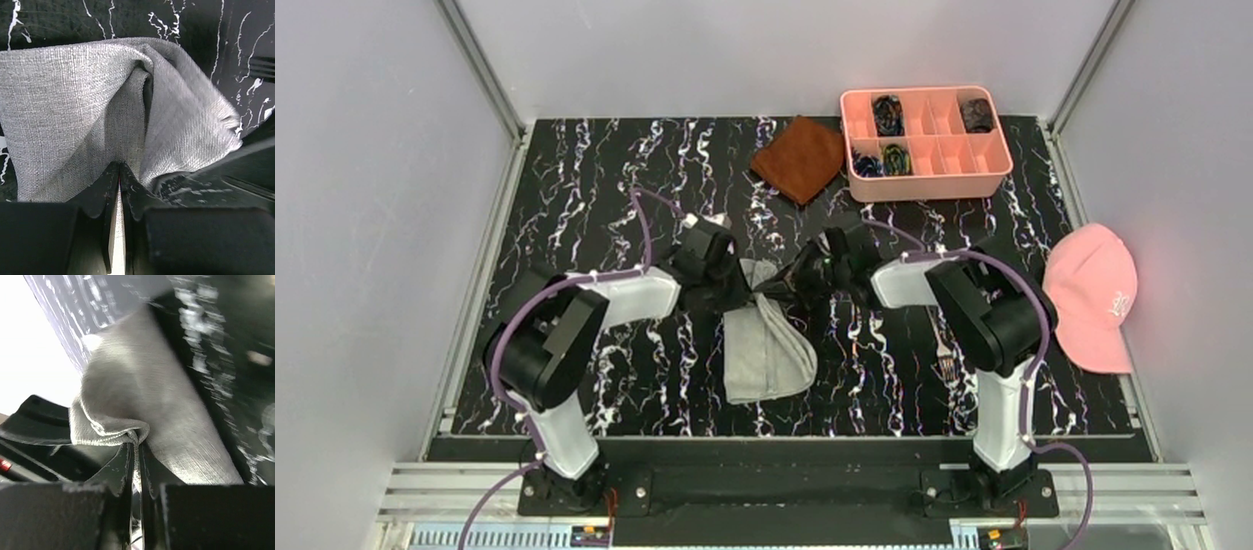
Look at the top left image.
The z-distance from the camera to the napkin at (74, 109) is 11.6 centimetres.
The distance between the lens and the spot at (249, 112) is 22.5 centimetres.
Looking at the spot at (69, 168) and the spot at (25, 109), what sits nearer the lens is the spot at (25, 109).
